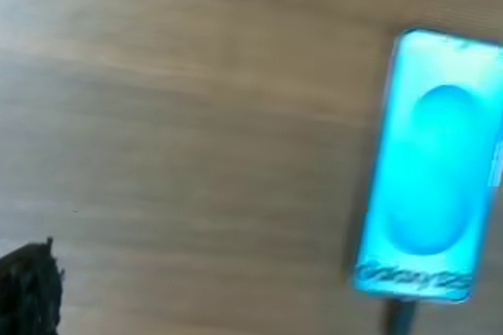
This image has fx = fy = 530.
Estimate depth: the phone. Use a full sentence.
The phone sits 0.284m from the camera.
If you measured the phone with a tape, what would you get along its longest side? Use a full sentence.
In real life, the phone is about 0.144m long.
